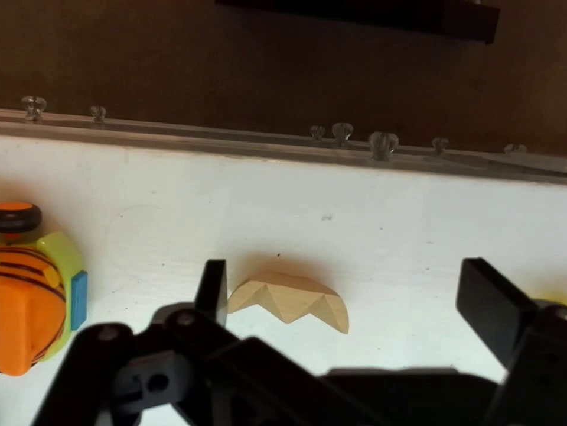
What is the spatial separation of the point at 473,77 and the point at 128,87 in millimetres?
845

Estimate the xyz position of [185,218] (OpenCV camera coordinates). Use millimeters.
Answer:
(-60, 3, 262)

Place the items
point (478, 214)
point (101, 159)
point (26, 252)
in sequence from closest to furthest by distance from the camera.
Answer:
point (26, 252) → point (101, 159) → point (478, 214)

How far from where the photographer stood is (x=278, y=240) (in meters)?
0.269

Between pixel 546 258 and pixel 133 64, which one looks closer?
pixel 546 258

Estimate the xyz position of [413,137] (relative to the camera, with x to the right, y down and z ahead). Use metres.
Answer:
(0.329, -0.191, 1.118)

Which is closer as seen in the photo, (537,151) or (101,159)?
(101,159)

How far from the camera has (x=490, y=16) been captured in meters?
0.995

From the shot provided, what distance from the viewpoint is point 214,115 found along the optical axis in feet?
3.553

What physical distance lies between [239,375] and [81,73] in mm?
1135

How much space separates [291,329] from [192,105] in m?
0.895

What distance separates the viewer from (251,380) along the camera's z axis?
85mm

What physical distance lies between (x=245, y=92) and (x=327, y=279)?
0.872m

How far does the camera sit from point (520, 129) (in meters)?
1.123

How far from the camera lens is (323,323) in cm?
28.2

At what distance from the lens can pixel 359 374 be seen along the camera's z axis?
0.098 metres

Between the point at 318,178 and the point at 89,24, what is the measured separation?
3.243ft

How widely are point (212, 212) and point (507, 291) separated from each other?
17.1 cm

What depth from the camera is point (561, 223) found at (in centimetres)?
27.7

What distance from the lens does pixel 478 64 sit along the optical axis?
107.5cm

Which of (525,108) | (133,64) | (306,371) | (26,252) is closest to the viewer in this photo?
(306,371)

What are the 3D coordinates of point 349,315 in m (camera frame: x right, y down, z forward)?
(0.043, 0.066, 0.282)
